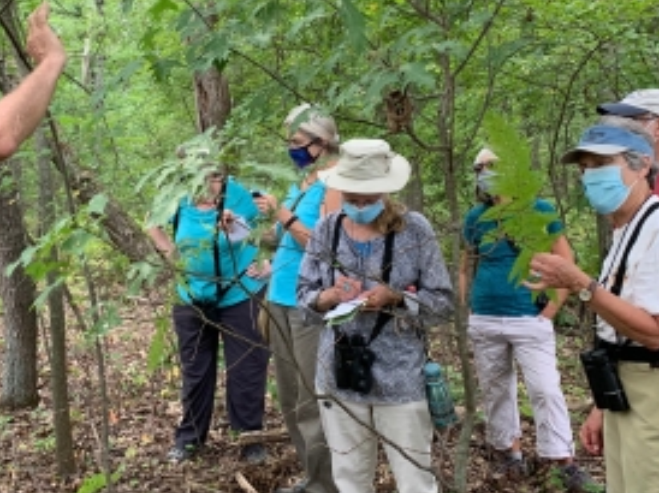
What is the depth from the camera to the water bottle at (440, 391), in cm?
319.1
